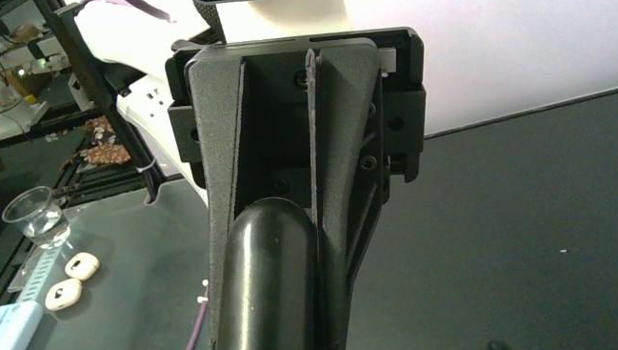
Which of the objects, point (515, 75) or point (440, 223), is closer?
point (440, 223)

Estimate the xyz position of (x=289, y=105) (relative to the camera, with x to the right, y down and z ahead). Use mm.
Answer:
(-8, -26, 152)

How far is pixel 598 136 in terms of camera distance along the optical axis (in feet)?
2.12

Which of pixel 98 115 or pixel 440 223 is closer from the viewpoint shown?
pixel 440 223

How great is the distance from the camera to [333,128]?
12.7 centimetres

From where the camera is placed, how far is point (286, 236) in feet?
0.35

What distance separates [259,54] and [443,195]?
540 mm

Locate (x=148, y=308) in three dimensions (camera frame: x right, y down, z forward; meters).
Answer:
(-0.234, 0.193, 0.590)

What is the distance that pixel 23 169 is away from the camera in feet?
7.88

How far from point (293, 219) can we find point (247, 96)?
53 mm

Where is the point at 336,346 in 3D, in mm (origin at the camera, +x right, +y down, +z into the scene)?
(7, 45, 111)

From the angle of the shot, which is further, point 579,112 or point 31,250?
point 31,250

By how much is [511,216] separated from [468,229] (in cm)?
5.9

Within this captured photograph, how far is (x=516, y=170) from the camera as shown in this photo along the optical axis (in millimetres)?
634

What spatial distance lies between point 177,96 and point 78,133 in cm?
113.6

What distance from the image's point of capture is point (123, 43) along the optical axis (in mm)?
364

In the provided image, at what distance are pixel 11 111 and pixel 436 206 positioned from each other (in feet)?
4.04

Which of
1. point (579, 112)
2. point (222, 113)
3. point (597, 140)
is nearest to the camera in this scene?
point (222, 113)

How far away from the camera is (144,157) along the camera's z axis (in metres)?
0.77

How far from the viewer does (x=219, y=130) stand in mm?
133

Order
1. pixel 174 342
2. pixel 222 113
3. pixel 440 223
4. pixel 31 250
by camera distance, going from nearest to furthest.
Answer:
pixel 222 113 → pixel 174 342 → pixel 440 223 → pixel 31 250

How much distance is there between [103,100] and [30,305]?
375 millimetres

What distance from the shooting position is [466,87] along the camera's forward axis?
2.422ft
